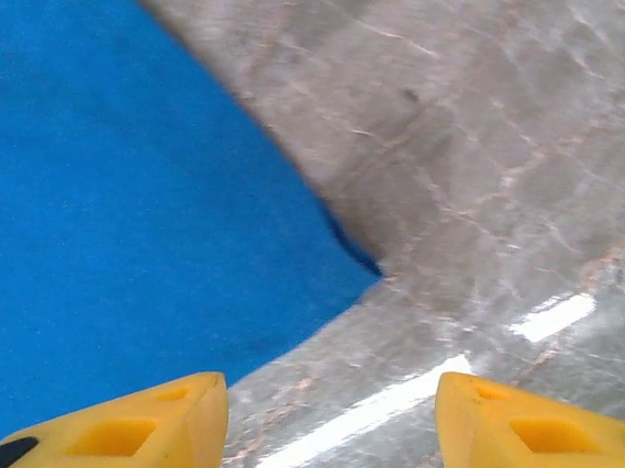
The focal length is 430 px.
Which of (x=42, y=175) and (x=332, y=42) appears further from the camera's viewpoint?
(x=42, y=175)

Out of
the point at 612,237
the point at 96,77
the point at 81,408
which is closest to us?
the point at 612,237

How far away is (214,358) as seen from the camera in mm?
162

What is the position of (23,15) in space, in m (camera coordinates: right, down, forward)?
(-0.100, -0.075, 0.150)

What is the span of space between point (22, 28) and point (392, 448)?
0.653 feet

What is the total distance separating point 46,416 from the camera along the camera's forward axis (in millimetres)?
183

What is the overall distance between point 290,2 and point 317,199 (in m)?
0.062

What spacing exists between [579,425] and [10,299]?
196mm

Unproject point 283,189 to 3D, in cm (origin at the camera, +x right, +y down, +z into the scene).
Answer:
(-0.9, -1.5, 14.4)

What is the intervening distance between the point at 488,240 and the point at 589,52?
6.1 centimetres

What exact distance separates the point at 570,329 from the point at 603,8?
0.096 metres

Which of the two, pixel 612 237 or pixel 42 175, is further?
pixel 42 175

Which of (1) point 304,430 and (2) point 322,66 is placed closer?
(2) point 322,66

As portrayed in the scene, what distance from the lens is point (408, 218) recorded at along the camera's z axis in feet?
0.455

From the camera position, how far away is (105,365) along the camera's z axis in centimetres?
17.2

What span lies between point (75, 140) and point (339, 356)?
0.400 feet

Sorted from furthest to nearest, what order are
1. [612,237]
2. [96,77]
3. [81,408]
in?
[81,408], [96,77], [612,237]

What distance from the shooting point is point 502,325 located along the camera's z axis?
13.9cm

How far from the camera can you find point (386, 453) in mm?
157

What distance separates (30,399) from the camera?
0.181m

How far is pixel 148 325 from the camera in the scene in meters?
0.165

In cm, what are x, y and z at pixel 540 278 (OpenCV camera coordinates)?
(7.3, 1.4, 13.4)

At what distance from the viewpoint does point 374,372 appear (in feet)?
0.499
